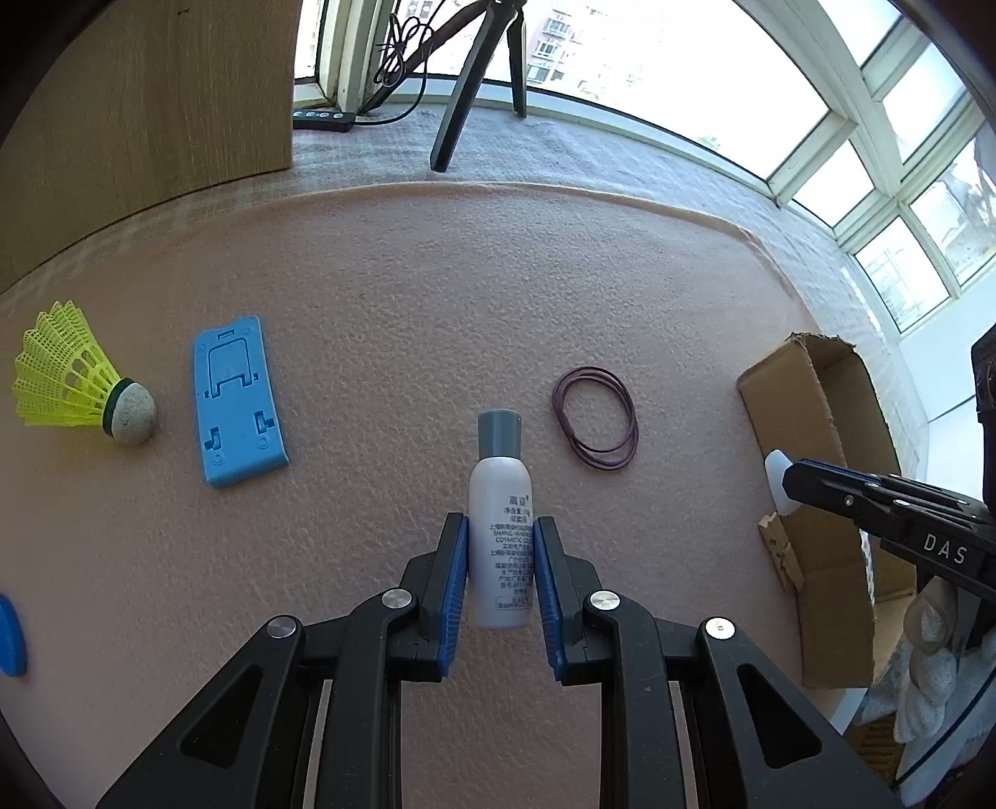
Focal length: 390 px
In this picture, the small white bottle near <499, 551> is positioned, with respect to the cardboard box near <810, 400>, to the left.
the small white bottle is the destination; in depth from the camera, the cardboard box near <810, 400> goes closer
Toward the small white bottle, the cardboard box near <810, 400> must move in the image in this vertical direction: down.
